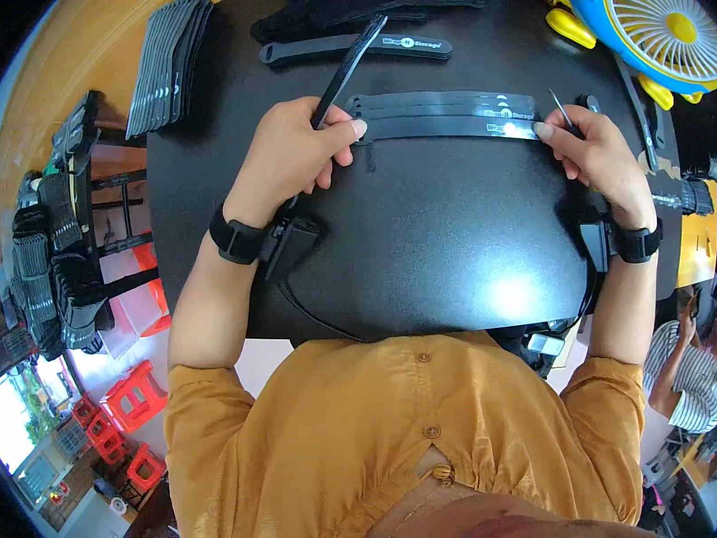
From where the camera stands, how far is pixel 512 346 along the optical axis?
45.4 centimetres

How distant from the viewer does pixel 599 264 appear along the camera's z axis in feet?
0.688

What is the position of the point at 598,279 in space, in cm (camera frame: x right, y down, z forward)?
(28.1, 1.0, 23.2)

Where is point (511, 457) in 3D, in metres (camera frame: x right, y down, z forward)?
(0.118, 0.149, 0.153)

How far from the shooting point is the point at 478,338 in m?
0.367

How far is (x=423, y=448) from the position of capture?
0.184 m

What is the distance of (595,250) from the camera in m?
0.205

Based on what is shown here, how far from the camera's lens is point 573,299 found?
0.255 m

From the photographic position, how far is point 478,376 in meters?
0.221

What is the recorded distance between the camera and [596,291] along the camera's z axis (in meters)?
0.237

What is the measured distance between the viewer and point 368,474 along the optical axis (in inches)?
6.40
